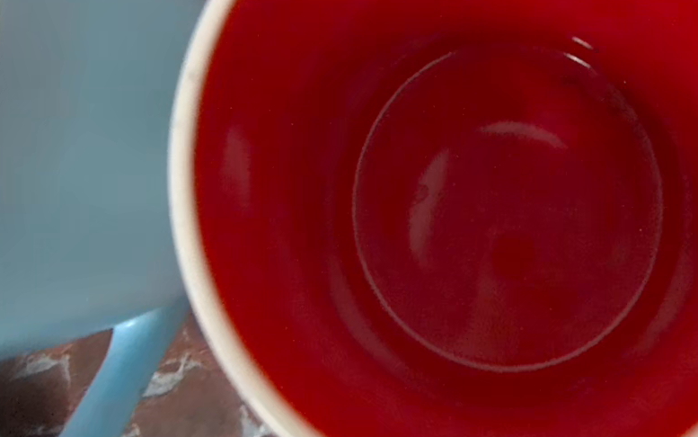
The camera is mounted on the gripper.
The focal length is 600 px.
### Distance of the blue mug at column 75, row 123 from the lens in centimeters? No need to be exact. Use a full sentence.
The distance between the lens and the blue mug at column 75, row 123 is 8 cm.

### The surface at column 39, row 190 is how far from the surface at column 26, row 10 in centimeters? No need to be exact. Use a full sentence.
As the crow flies, the surface at column 26, row 10 to the surface at column 39, row 190 is 2 cm.

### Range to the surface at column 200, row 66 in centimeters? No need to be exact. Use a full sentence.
The camera's distance to the surface at column 200, row 66 comes out to 8 cm.

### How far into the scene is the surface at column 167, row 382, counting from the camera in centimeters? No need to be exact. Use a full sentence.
The range from the camera to the surface at column 167, row 382 is 18 cm.

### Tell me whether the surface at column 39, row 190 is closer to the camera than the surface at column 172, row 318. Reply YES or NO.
YES.

